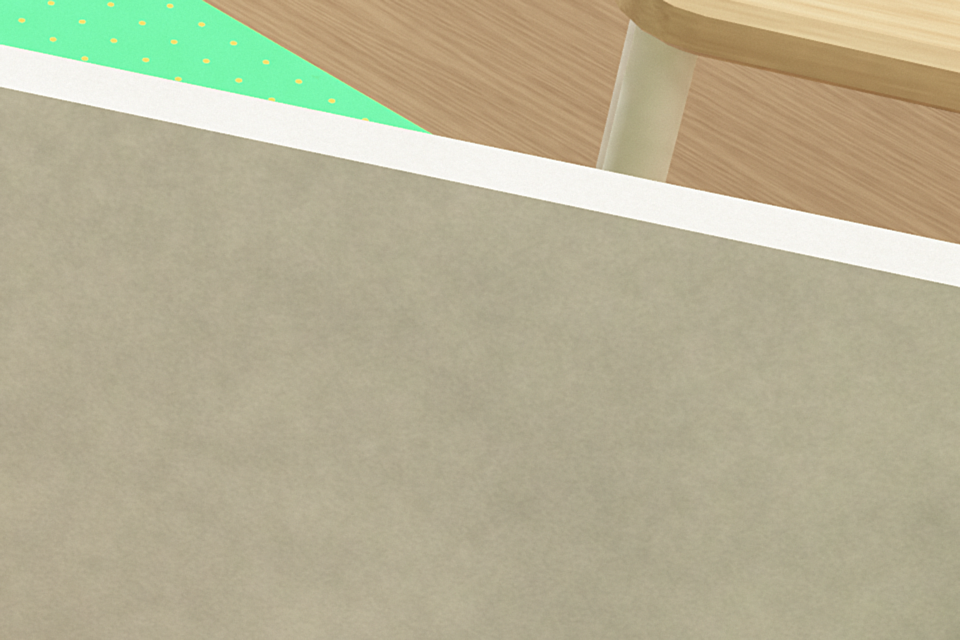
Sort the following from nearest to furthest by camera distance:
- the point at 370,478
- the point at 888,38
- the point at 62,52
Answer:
the point at 370,478 → the point at 62,52 → the point at 888,38

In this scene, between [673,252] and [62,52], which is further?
[62,52]

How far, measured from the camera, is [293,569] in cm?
33.5

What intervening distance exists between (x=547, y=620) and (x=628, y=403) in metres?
0.042

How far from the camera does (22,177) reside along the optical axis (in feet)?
0.970

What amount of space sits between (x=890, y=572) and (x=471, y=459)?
0.055 metres

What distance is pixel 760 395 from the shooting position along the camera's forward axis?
0.302m

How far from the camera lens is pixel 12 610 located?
34.9 cm

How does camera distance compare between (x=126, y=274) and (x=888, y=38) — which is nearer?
(x=126, y=274)

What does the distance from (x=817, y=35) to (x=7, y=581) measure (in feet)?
2.315

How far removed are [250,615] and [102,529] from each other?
0.079ft

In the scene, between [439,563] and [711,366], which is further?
[439,563]

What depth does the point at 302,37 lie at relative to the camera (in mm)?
1706

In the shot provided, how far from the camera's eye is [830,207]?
5.433ft

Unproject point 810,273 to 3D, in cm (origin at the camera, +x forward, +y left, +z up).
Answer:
(28.8, -3.8, 0.5)

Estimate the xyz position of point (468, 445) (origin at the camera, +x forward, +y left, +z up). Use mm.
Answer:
(314, 1, -16)

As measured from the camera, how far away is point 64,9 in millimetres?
659

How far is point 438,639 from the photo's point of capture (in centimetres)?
34.0

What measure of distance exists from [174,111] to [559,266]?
48mm

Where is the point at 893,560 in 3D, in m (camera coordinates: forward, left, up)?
(0.317, -0.052, -0.030)

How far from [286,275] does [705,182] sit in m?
1.370

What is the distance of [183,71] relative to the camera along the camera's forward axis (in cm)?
64.7

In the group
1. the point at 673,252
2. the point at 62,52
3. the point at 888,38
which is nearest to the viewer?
the point at 673,252
